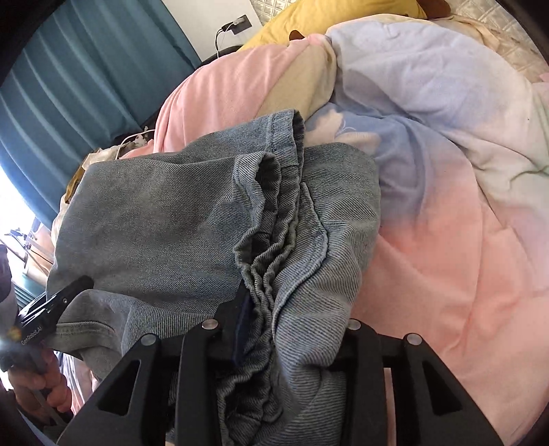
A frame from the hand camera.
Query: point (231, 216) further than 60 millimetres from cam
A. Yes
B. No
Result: A. Yes
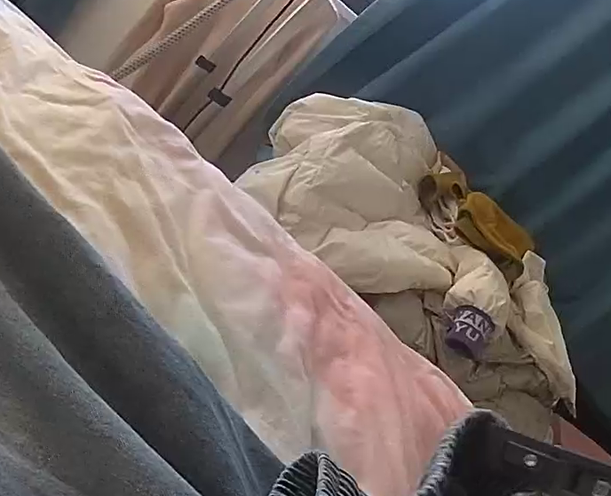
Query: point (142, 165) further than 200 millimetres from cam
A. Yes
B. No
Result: A. Yes
